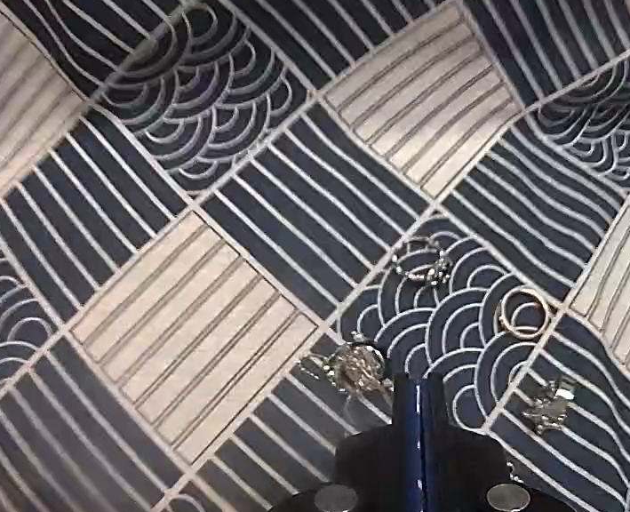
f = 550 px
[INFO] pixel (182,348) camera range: 203 mm
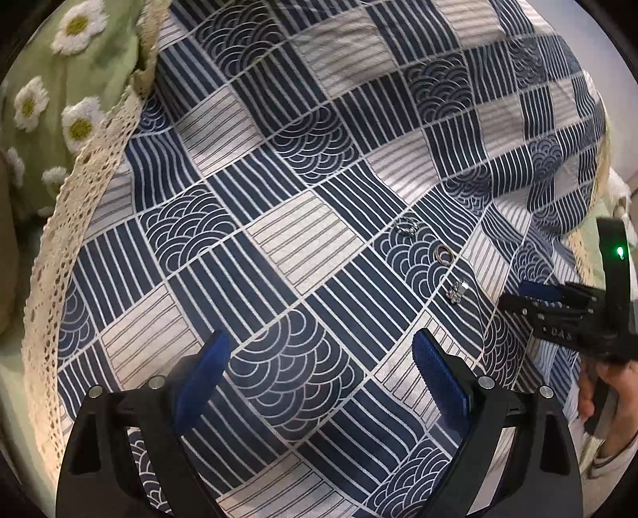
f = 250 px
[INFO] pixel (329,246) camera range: 200 mm
